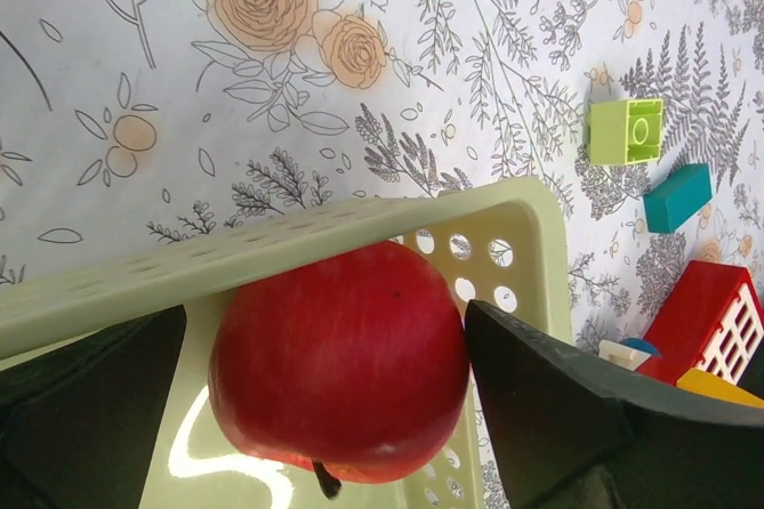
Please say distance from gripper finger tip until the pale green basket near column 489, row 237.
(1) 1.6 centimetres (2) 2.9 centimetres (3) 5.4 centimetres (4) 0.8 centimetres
(3)
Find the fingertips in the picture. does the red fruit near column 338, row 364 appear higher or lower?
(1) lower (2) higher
(1)
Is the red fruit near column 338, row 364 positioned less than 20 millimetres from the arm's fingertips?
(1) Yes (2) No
(2)
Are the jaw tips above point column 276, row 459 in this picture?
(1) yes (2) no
(1)
